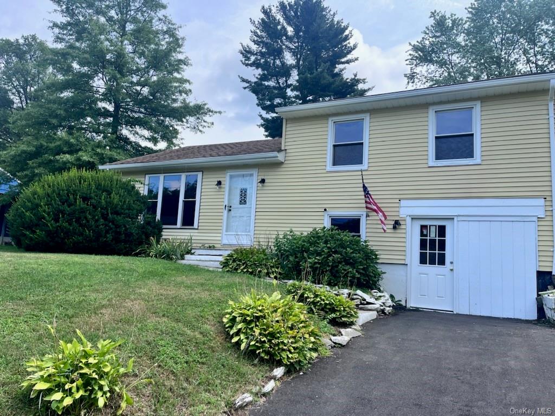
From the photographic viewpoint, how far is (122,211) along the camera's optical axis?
10.3 meters

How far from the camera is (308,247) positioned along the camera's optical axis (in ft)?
25.9

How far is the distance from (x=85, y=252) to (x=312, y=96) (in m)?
16.0

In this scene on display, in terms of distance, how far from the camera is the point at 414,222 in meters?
8.40

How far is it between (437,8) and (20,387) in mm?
25312

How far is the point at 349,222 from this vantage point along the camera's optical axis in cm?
917

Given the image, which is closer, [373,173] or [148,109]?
[373,173]

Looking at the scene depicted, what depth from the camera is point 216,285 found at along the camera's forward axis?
628 cm

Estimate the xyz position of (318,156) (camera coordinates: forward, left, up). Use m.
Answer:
(9.73, -1.08, 1.36)

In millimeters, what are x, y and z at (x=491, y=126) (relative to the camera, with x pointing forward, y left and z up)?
(7969, -4613, 1760)

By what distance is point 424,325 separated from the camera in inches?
243

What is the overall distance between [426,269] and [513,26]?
57.4 ft

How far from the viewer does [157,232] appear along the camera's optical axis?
1120 cm

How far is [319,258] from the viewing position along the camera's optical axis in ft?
24.9

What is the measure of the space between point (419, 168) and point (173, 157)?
7774 mm

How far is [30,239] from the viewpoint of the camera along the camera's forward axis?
9883mm

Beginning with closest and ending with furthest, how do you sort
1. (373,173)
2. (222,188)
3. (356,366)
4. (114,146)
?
(356,366)
(373,173)
(222,188)
(114,146)

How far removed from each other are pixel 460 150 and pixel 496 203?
138 cm

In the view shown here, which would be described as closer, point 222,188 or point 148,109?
point 222,188

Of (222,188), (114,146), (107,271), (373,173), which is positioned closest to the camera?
(107,271)

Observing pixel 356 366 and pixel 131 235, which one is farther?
pixel 131 235

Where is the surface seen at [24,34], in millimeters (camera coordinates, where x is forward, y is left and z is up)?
(25078, 17165, 11793)

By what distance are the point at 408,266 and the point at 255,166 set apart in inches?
193
